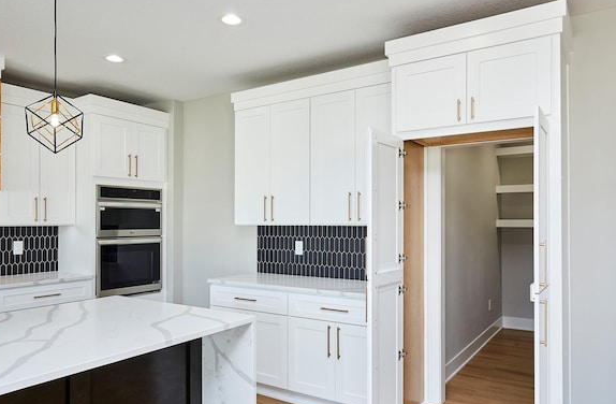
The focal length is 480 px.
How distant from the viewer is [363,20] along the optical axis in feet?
10.1

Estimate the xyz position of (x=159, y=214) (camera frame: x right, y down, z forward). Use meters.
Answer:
(-1.49, 0.12, 4.75)

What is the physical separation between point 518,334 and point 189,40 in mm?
4783

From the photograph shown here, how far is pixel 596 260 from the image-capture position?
296 cm

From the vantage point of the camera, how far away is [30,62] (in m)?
3.78

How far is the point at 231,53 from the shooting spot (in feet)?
11.9

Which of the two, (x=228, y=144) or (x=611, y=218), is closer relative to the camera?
(x=611, y=218)

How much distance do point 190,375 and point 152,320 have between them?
0.37 m

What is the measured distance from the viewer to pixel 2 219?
12.3ft

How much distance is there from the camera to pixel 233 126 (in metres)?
4.64

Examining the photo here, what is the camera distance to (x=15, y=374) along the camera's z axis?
1.49m

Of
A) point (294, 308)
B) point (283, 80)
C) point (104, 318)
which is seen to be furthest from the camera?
point (283, 80)

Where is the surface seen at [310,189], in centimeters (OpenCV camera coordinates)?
(2, -10, 373)

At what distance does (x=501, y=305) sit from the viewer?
19.6 feet

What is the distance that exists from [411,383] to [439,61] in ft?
7.11

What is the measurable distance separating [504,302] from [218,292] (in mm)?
3832

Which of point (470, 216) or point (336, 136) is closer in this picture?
point (336, 136)

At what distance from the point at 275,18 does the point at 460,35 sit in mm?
1136

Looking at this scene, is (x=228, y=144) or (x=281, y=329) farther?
(x=228, y=144)

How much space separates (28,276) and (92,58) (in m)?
1.90

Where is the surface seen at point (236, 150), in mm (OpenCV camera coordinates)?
(-628, -447, 4182)

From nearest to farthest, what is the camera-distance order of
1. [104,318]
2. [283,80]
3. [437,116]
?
1. [104,318]
2. [437,116]
3. [283,80]

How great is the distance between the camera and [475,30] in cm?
277
